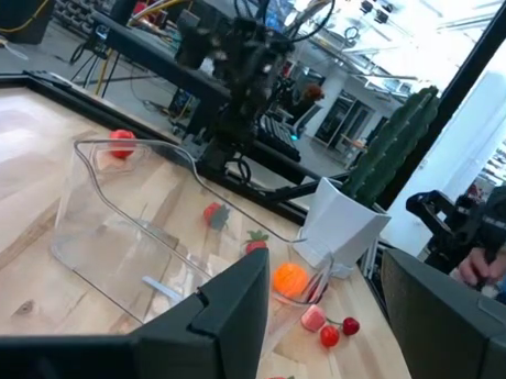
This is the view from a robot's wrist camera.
**Would the gripper have to move left or right to meet the fruit at pixel column 329, row 331?**
Right

**How far is the fruit at pixel column 329, row 331 beyond where the jaws currently end, along the gripper axis?**
216 millimetres

**vertical offset of the fruit at pixel column 329, row 331 from the tool axis in the gripper's frame?**
208 millimetres down

